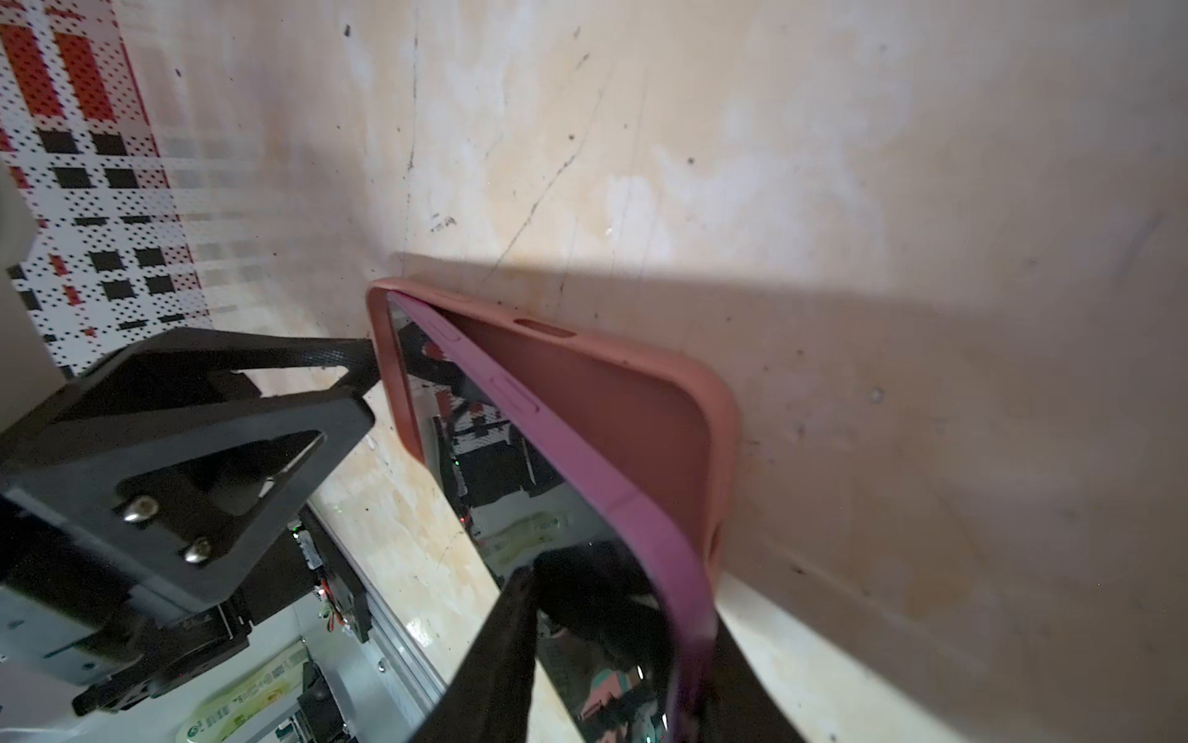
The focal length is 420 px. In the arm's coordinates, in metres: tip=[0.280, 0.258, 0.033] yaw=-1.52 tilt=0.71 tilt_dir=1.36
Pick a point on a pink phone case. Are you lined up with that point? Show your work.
Pink phone case: at (674, 555)
Going straight down, the gripper lands at: (597, 600)
Offset right in the picture ≈ 0.025 m
Offset up in the picture ≈ 0.032 m
Picture right, in the arm's axes = (cos(yaw), sin(yaw)) = (cos(-1.52), sin(-1.52)) = (0.051, -0.999)
Picture up, in the arm's axes = (-sin(yaw), cos(yaw)) = (0.999, 0.051)
Move = offset right · picture right + offset up · picture up = 0.025 · (0.051, -0.999) + 0.032 · (0.999, 0.051) = (0.033, -0.023) m
Goal = tip + move = (0.280, 0.258) + (0.033, -0.023) = (0.313, 0.235) m
Length of the move = √(0.033² + (-0.023)²) = 0.040 m
Lined up (within 0.02 m)? 0.040 ≥ 0.02, so no
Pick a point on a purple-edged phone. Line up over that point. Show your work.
Purple-edged phone: at (550, 512)
Going straight down, the gripper lands at: (597, 600)
Offset right in the picture ≈ -0.005 m
Offset up in the picture ≈ 0.024 m
Picture right, in the arm's axes = (cos(yaw), sin(yaw)) = (cos(-1.52), sin(-1.52)) = (0.051, -0.999)
Picture up, in the arm's axes = (-sin(yaw), cos(yaw)) = (0.999, 0.051)
Move = offset right · picture right + offset up · picture up = -0.005 · (0.051, -0.999) + 0.024 · (0.999, 0.051) = (0.024, 0.006) m
Goal = tip + move = (0.280, 0.258) + (0.024, 0.006) = (0.304, 0.264) m
Length of the move = √(0.024² + 0.006²) = 0.025 m
Lined up before moving (within 0.02 m)? 0.025 ≥ 0.02, so no
